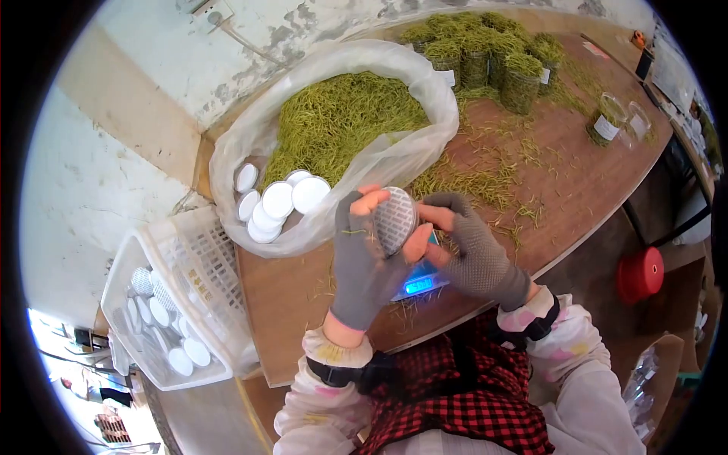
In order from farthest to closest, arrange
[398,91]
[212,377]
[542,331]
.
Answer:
[398,91] > [212,377] > [542,331]

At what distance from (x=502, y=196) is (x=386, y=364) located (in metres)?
0.349

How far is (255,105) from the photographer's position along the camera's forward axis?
472 mm

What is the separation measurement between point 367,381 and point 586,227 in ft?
1.582

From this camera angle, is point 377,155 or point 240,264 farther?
point 240,264

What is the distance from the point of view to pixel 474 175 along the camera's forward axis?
1.363 ft

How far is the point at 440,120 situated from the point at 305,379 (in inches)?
19.11

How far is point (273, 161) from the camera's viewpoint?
54.7 cm

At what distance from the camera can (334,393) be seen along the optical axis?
24.4 cm

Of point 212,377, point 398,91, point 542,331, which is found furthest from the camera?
point 398,91

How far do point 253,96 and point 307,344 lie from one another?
69.5 cm

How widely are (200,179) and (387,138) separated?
1.623ft

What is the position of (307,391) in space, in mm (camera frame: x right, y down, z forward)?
(-89, 204, 242)

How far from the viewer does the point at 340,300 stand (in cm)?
25.2

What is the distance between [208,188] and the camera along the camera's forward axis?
19.43 inches

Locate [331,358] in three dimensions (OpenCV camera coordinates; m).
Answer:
(-0.051, 0.141, 0.233)

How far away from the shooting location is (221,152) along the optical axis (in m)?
0.496

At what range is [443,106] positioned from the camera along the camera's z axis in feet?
1.288

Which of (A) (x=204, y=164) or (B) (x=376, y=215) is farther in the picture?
(A) (x=204, y=164)

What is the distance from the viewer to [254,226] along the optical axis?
47.2 centimetres

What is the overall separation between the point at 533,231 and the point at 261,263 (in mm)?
568

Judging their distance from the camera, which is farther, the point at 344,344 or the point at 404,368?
the point at 404,368

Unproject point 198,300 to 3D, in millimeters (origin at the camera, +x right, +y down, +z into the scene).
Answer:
(-354, 134, 350)
